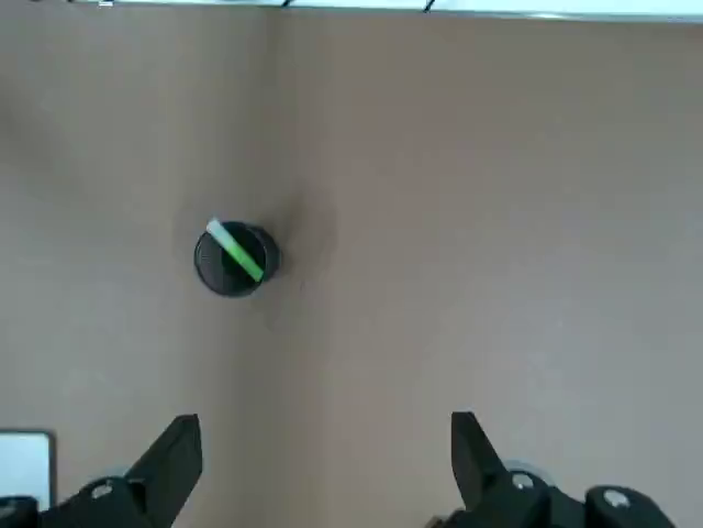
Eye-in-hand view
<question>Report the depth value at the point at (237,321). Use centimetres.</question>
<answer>60.3</answer>
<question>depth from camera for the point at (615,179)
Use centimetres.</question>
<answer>58.7</answer>
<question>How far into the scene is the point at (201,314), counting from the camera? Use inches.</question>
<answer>23.7</answer>
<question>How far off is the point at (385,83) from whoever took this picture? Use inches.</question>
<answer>23.0</answer>
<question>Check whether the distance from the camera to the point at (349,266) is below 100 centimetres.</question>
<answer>Yes.</answer>
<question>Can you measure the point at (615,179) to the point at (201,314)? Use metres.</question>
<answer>0.610</answer>
